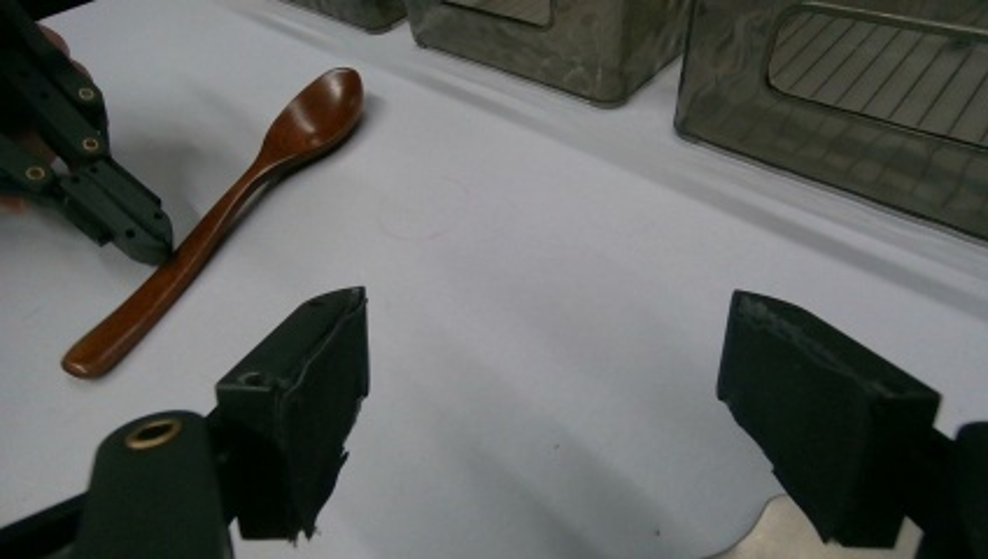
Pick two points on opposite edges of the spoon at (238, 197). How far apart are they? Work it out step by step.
Actual size ≈ 17.7 cm
Edges: (65, 370), (359, 78)
Apparent size = √((359 − 65)² + (370 − 78)²) = 414 px
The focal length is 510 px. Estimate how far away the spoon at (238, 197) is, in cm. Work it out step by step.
Distance = focal length × actual size ÷ apparent size = 510 × 17.7 ÷ 414 = 21.8 cm
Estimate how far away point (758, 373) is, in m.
0.086
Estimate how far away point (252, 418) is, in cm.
6.3
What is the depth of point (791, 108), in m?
0.179
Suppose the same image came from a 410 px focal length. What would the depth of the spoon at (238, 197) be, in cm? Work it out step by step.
Distance = focal length × actual size ÷ apparent size = 410 × 17.7 ÷ 414 = 17.5 cm
